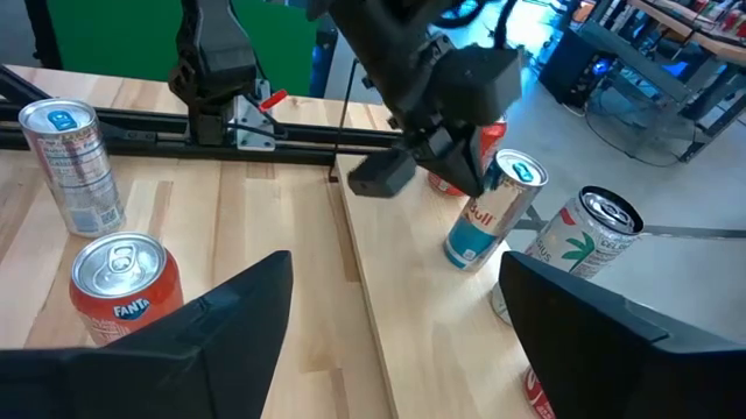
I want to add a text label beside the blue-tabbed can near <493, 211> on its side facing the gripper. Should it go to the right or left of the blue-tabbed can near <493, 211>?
Left

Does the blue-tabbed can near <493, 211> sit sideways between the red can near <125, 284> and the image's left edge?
No

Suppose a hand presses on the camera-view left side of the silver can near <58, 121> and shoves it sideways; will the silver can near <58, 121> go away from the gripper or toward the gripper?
Toward the gripper

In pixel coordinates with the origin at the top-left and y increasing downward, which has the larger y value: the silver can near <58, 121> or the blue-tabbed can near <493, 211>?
The blue-tabbed can

